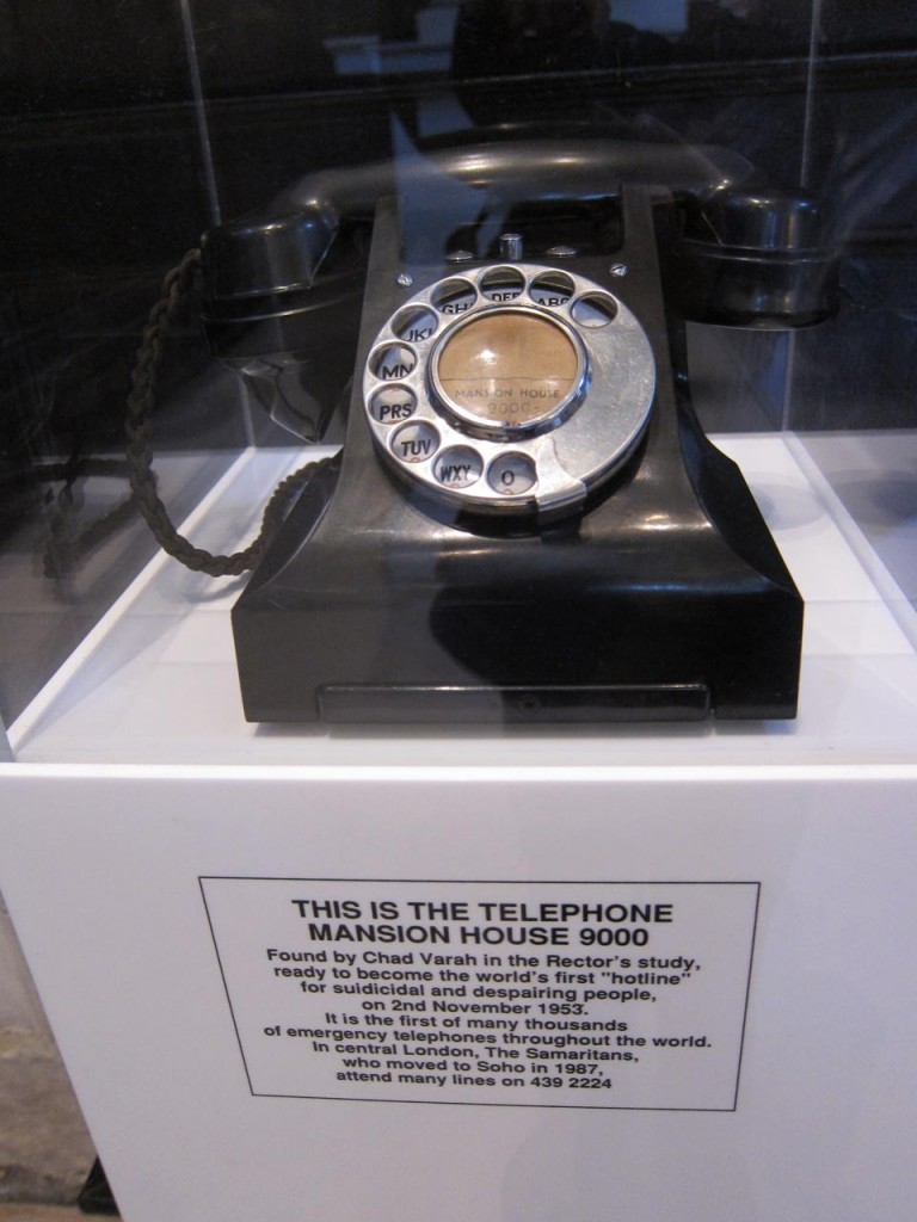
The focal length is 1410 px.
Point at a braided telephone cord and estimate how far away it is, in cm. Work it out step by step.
Pixel: (146, 454)
Opposite edges: (165, 277), (223, 575)
Span in the image = √((223 - 165)² + (575 - 277)²) = 304 px
Real span ≈ 10.3 cm
Distance from the camera = focal length × real span / span in the image = 1410 × 10.3 / 304 = 47.8 cm
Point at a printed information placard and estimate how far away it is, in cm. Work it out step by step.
Pixel: (490, 989)
Opposite edges: (225, 980), (744, 1000)
Span in the image = √((744 - 225)² + (1000 - 980)²) = 519 px
Real span ≈ 15.0 cm
Distance from the camera = focal length × real span / span in the image = 1410 × 15.0 / 519 = 40.8 cm
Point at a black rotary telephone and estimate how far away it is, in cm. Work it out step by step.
Pixel: (514, 437)
Opposite edges: (504, 720), (523, 143)
Span in the image = √((523 - 504)² + (720 - 143)²) = 577 px
Real span ≈ 16.0 cm
Distance from the camera = focal length × real span / span in the image = 1410 × 16.0 / 577 = 39.1 cm
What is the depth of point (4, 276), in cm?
42.9
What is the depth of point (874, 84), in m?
0.459
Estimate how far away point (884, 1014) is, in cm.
39.6
